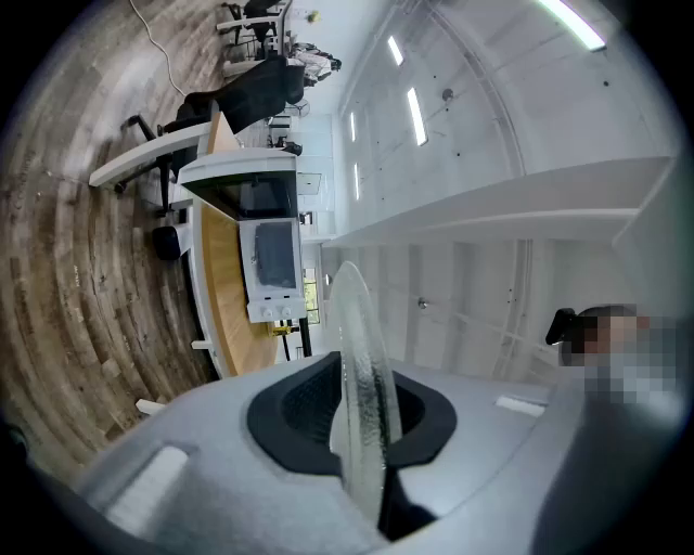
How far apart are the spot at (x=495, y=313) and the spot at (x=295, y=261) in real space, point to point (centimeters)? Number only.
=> 249.0
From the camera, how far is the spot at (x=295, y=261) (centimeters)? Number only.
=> 64.7
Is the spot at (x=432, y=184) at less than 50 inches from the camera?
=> No
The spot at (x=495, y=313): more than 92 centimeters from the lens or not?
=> Yes
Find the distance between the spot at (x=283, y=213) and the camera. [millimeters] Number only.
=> 544
